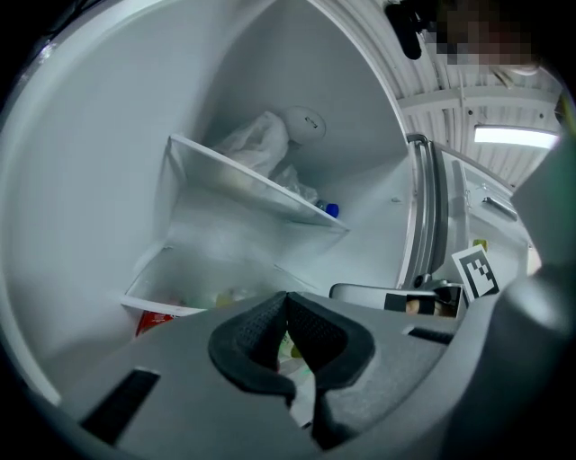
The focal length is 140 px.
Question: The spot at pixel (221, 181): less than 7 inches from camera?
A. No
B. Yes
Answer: A

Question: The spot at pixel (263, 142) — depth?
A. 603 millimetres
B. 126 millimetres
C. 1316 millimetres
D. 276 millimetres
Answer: D

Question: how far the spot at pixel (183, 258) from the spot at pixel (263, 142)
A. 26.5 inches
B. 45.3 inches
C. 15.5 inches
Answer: C

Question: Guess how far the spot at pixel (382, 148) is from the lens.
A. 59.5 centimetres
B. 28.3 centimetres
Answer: B

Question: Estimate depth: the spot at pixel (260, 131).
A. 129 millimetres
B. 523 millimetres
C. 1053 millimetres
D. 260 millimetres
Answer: D

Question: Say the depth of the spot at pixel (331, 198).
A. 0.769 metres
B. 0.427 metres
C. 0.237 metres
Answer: B

